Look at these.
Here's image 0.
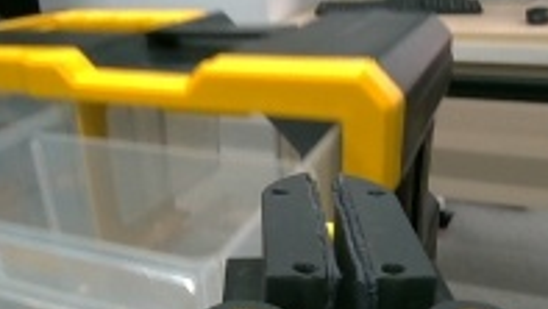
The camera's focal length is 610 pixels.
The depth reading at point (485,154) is 1464 millimetres.
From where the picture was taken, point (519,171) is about 1444 millimetres away.
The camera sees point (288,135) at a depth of 216 millimetres.
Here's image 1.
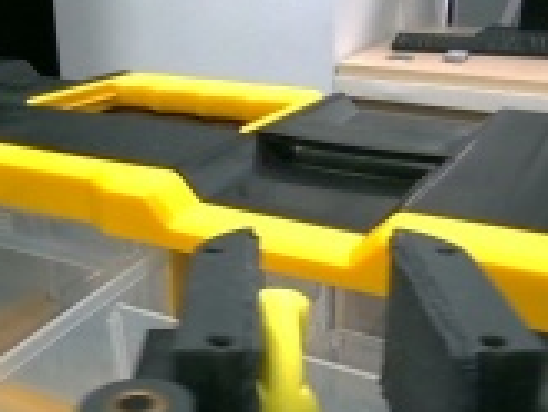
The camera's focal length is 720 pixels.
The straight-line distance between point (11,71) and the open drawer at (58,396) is 242 millimetres.
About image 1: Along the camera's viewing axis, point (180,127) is 266 millimetres out.
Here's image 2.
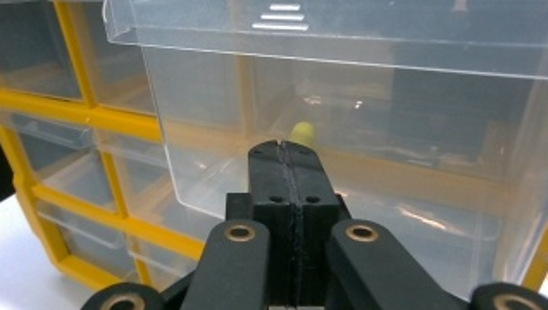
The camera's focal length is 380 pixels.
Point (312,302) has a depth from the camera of 89 millimetres.
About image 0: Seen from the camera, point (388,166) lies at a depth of 204 millimetres.
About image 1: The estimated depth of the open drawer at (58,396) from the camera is 172 millimetres.
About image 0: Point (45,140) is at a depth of 230 millimetres.
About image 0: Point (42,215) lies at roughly 240 millimetres from the camera.
